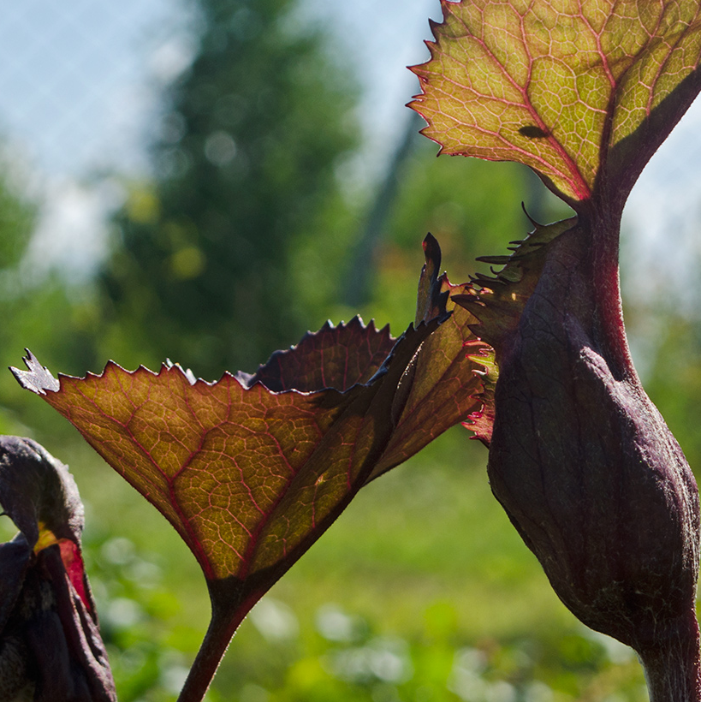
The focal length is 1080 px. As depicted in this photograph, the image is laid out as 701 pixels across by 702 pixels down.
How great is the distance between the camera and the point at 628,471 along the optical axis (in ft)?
0.89

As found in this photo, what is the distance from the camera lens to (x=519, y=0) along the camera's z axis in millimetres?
298

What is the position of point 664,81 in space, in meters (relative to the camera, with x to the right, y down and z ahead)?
(0.09, -0.08, 0.30)

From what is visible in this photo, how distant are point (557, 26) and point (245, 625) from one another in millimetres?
2924

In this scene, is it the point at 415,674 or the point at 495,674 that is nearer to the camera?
the point at 415,674

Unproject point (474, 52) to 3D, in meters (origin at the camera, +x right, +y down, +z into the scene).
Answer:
(0.04, -0.09, 0.31)

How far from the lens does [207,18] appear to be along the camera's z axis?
13910 mm

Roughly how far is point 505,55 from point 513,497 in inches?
4.9

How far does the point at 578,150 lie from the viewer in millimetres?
310

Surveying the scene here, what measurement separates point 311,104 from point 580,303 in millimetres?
13699

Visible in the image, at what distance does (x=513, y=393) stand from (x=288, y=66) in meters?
14.0

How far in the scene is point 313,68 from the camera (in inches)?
548

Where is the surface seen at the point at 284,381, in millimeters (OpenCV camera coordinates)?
(-24, 11, 401)

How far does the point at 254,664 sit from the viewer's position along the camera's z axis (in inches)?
113

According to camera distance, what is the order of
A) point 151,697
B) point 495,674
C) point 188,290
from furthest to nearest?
point 188,290
point 495,674
point 151,697

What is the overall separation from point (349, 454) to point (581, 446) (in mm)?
69

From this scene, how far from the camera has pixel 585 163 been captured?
1.01ft

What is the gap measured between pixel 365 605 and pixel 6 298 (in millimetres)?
8721

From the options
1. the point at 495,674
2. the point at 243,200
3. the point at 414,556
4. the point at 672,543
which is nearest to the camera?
the point at 672,543

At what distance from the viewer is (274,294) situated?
39.7ft

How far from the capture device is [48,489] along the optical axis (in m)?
0.34

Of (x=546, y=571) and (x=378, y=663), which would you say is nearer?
(x=546, y=571)

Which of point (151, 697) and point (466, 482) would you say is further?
point (466, 482)
